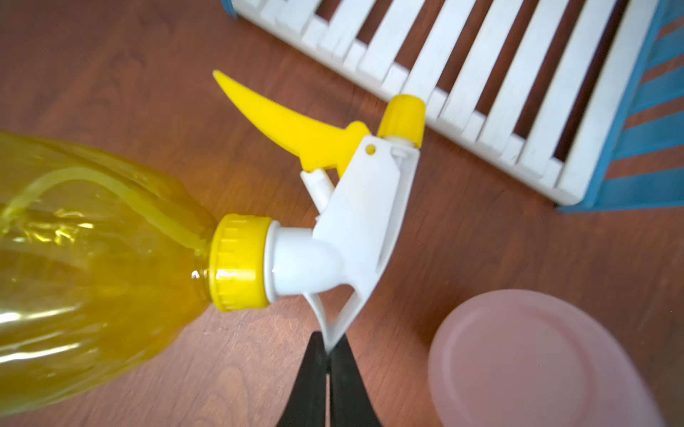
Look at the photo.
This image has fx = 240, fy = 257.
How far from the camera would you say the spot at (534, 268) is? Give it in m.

0.179 m from the camera.

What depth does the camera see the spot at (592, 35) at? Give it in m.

Close to 0.178 m.

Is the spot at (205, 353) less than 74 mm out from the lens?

nope

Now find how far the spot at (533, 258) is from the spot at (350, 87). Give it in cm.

Around 18.2 cm.

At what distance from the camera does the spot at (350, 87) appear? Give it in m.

It's about 0.179 m away.

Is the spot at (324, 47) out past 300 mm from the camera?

nope

